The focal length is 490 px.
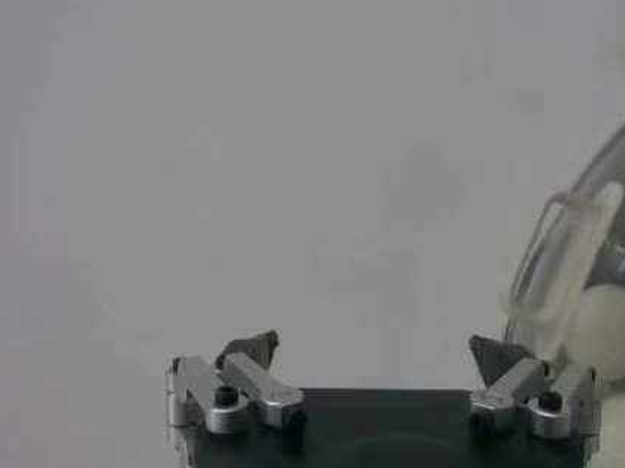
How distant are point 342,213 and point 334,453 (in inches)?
19.83

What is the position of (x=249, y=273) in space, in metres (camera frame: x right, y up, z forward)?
(-0.079, -0.051, 0.644)

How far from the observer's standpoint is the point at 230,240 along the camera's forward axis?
648 millimetres

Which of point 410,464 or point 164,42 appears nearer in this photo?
point 410,464

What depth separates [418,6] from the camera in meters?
0.629

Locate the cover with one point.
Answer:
[554,266]

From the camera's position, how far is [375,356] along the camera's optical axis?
24.51 inches

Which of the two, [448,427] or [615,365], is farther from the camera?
[615,365]

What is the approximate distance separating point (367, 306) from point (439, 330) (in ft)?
0.315

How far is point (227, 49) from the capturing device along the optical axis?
2.126 feet

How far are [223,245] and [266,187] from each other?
94 mm

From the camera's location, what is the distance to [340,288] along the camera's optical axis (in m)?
0.631

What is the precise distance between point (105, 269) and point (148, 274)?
56 millimetres

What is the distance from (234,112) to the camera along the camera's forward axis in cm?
64.8

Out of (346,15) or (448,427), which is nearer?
(448,427)

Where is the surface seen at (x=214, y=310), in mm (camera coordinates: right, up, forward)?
(-125, -98, 646)

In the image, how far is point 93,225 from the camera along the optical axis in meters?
0.659

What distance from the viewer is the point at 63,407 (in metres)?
0.658
